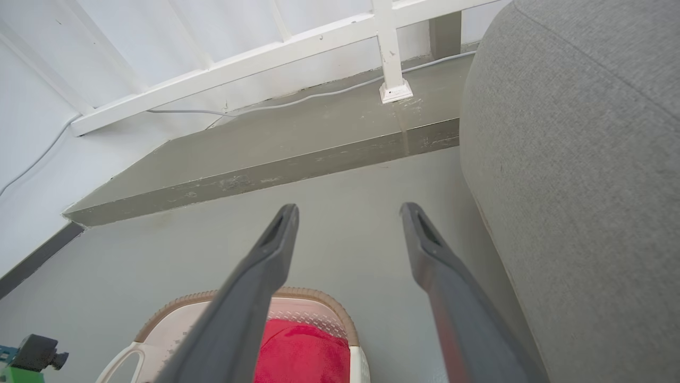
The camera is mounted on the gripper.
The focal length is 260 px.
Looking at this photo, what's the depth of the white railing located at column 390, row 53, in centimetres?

55.0

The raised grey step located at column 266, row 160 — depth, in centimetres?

61.0

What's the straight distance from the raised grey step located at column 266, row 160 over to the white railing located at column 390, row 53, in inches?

14.3

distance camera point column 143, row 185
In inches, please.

27.8

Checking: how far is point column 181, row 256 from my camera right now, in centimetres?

59.2

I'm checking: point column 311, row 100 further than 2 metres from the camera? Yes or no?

no

